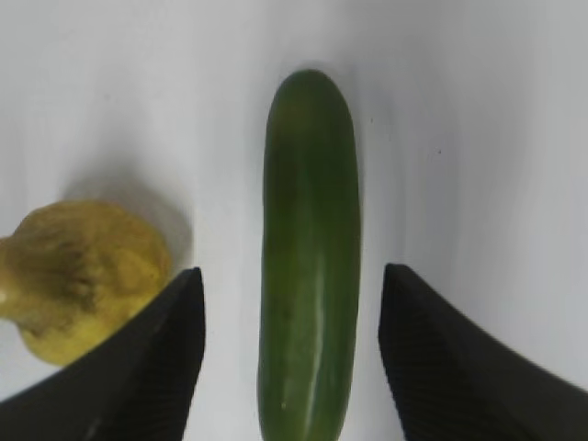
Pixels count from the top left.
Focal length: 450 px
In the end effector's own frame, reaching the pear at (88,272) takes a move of 3.0 inches to the left, 0.9 inches down and 1.9 inches forward.
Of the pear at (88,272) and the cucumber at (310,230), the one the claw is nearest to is the cucumber.
